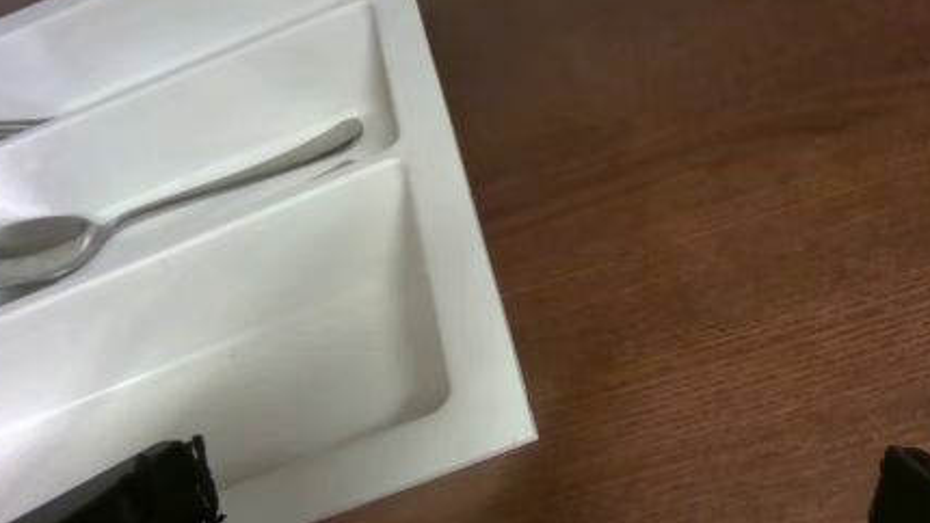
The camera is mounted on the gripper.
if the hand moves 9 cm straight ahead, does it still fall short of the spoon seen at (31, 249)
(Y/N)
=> Y.
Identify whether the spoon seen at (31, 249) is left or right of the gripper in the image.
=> Left.
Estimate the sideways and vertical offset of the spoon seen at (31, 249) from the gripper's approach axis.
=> 22.3 cm to the left; 6.8 cm down.
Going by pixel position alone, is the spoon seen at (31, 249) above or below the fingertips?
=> Above.
